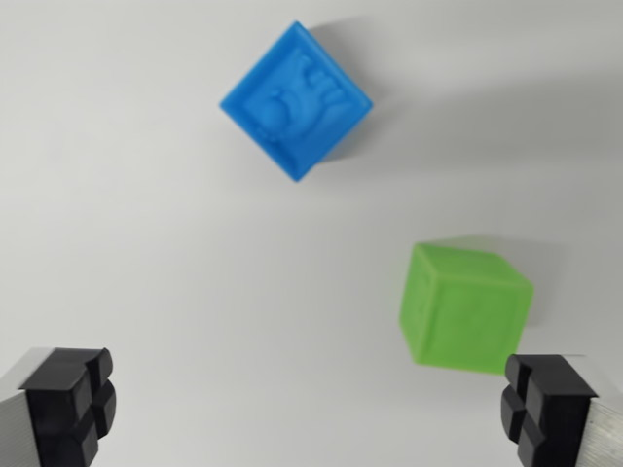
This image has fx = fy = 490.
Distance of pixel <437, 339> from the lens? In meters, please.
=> Around 0.269 m
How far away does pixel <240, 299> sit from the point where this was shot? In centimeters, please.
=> Around 31.8 cm
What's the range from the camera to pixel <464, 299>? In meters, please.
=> Around 0.262 m
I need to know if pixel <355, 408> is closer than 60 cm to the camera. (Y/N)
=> Y
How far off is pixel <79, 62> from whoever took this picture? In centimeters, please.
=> Around 27.9 cm
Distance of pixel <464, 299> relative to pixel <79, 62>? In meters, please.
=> Around 0.250 m
